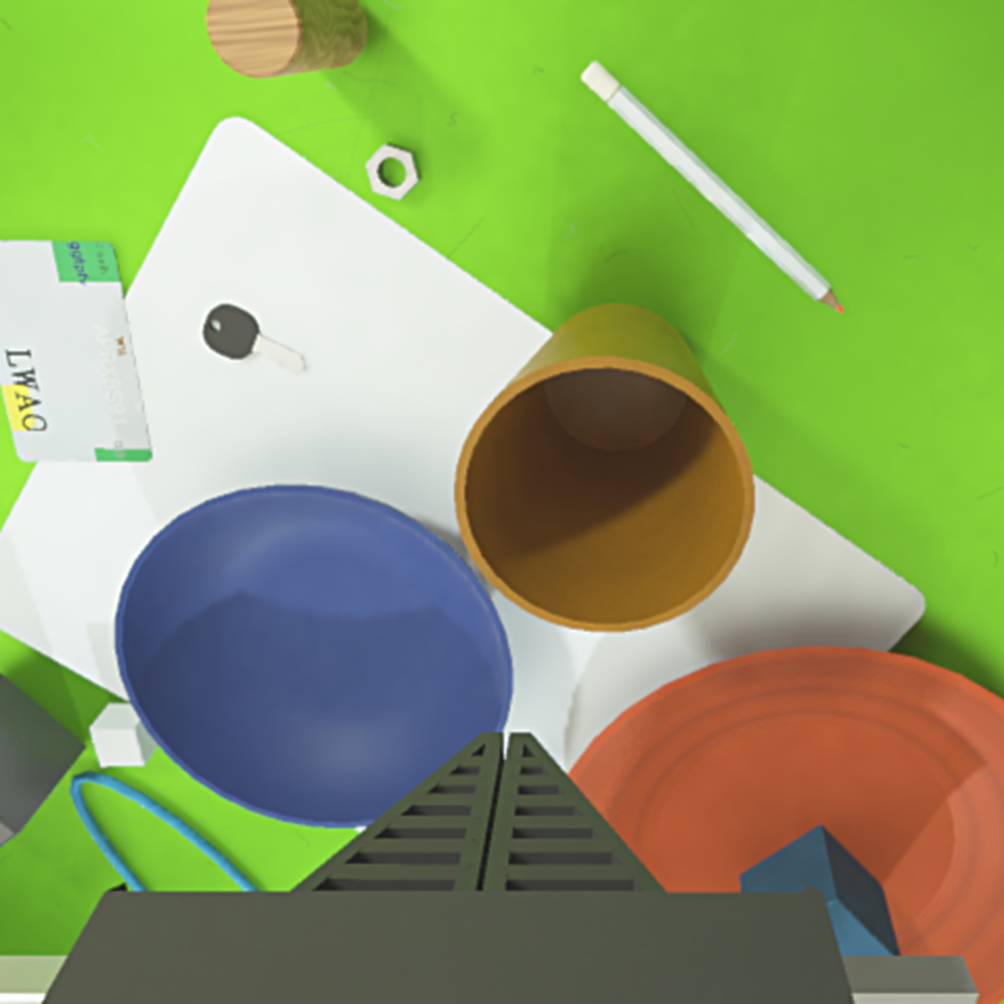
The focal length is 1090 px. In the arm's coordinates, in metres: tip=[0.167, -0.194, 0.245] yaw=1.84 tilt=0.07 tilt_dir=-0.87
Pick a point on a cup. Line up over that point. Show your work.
Cup: at (605, 477)
Spot straight below the gripper: (595, 322)
Offset right in the image ≈ 0.006 m
Offset up in the image ≈ -0.051 m
Image right, in the arm's axes = (cos(yaw), sin(yaw)) = (cos(1.84), sin(1.84)) = (-0.266, 0.964)
Image up, in the arm's axes = (-sin(yaw), cos(yaw)) = (-0.964, -0.266)
Move = offset right · image right + offset up · image up = 0.006 · (-0.266, 0.964) + (-0.051) · (-0.964, -0.266) = (0.048, 0.019) m
Target = tip + move = (0.167, -0.194) + (0.048, 0.019) = (0.215, -0.175) m
Distance to move = √(0.048² + 0.019²) = 0.052 m
Lined up to begin with (within 0.02 m)? 0.052 ≥ 0.02, so no
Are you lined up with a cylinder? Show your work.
Cylinder: at (285, 34)
Spot straight below the gripper: (595, 322)
Offset right in the image ≈ -0.082 m
Offset up in the image ≈ 0.095 m
Image right, in the arm's axes = (cos(yaw), sin(yaw)) = (cos(1.84), sin(1.84)) = (-0.266, 0.964)
Image up, in the arm's axes = (-sin(yaw), cos(yaw)) = (-0.964, -0.266)
Move = offset right · image right + offset up · image up = -0.082 · (-0.266, 0.964) + 0.095 · (-0.964, -0.266) = (-0.070, -0.104) m
Target = tip + move = (0.167, -0.194) + (-0.070, -0.104) = (0.097, -0.298) m
Distance to move = √((-0.070)² + (-0.104)²) = 0.125 m
Lined up (within 0.02 m)? 0.125 ≥ 0.02, so no
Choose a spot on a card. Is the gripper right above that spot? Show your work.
Card: at (63, 350)
Spot straight below the gripper: (595, 322)
Offset right in the image ≈ -0.201 m
Offset up in the image ≈ -0.017 m
Image right, in the arm's axes = (cos(yaw), sin(yaw)) = (cos(1.84), sin(1.84)) = (-0.266, 0.964)
Image up, in the arm's axes = (-sin(yaw), cos(yaw)) = (-0.964, -0.266)
Move = offset right · image right + offset up · image up = -0.201 · (-0.266, 0.964) + (-0.017) · (-0.964, -0.266) = (0.070, -0.189) m
Target = tip + move = (0.167, -0.194) + (0.070, -0.189) = (0.237, -0.383) m
Distance to move = √(0.070² + (-0.189)²) = 0.202 m
Lined up (within 0.02 m)? 0.202 ≥ 0.02, so no
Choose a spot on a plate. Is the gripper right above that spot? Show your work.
Plate: at (860, 774)
Spot straight below the gripper: (595, 322)
Offset right in the image ≈ 0.117 m
Offset up in the image ≈ -0.195 m
Image right, in the arm's axes = (cos(yaw), sin(yaw)) = (cos(1.84), sin(1.84)) = (-0.266, 0.964)
Image up, in the arm's axes = (-sin(yaw), cos(yaw)) = (-0.964, -0.266)
Move = offset right · image right + offset up · image up = 0.117 · (-0.266, 0.964) + (-0.195) · (-0.964, -0.266) = (0.157, 0.165) m
Target = tip + move = (0.167, -0.194) + (0.157, 0.165) = (0.324, -0.029) m
Distance to move = √(0.157² + 0.165²) = 0.228 m
Lined up (within 0.02 m)? 0.228 ≥ 0.02, so no
